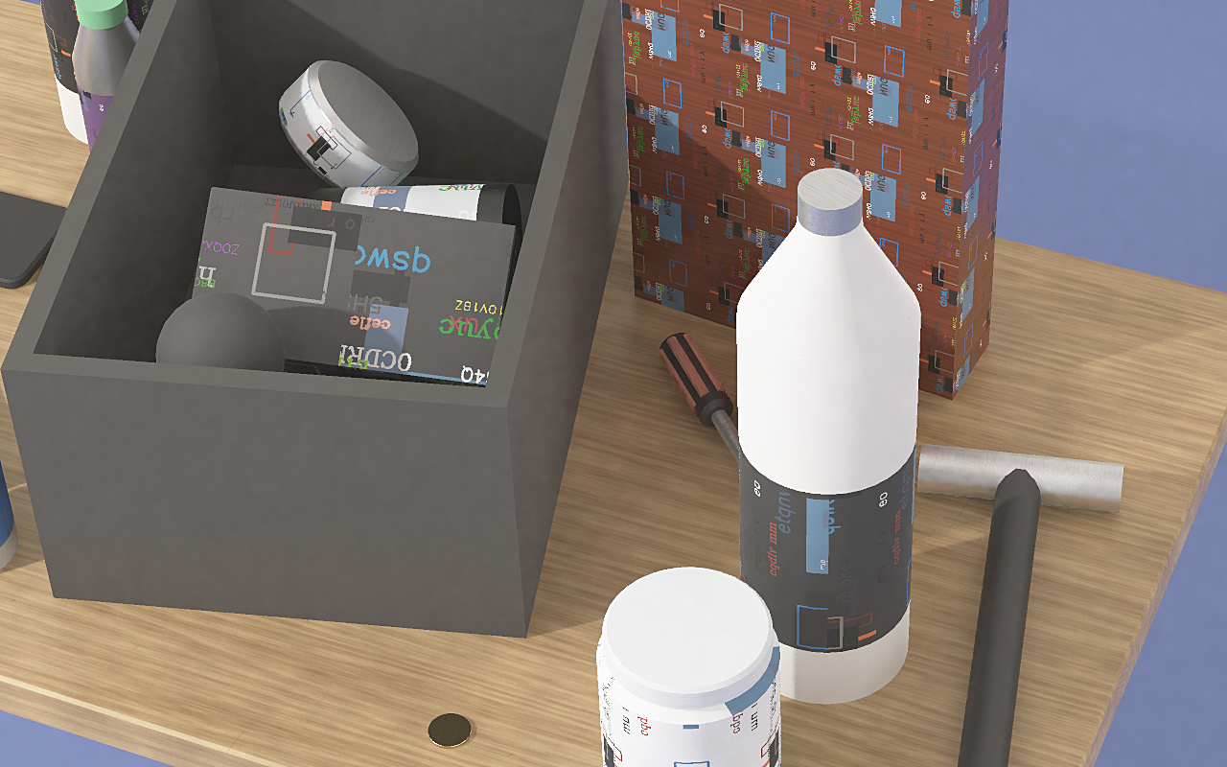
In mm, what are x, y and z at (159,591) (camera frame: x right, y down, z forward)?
(-243, 111, 1709)

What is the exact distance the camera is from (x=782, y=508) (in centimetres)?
156.0

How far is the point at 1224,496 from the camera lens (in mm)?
2915

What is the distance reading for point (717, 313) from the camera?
6.096ft

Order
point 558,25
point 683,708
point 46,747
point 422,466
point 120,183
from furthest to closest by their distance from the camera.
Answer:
1. point 46,747
2. point 558,25
3. point 120,183
4. point 422,466
5. point 683,708

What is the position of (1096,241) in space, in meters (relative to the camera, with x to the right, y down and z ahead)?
(0.481, -0.142, 3.178)

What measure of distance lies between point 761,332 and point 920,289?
0.283m

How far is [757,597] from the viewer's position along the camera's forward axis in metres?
1.539

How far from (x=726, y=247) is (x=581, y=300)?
0.296 ft

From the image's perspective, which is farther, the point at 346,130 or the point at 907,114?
the point at 346,130

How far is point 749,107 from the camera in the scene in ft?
5.708

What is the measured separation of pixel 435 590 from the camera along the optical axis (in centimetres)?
167.5

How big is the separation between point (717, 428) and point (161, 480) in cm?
32.3

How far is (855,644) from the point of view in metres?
1.621

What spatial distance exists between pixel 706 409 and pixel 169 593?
317 mm

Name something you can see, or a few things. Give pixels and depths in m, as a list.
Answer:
- box [364,284]: 1.700 m
- jar [689,674]: 1.505 m

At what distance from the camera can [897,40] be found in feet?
5.436

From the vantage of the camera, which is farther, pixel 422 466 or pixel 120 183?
pixel 120 183
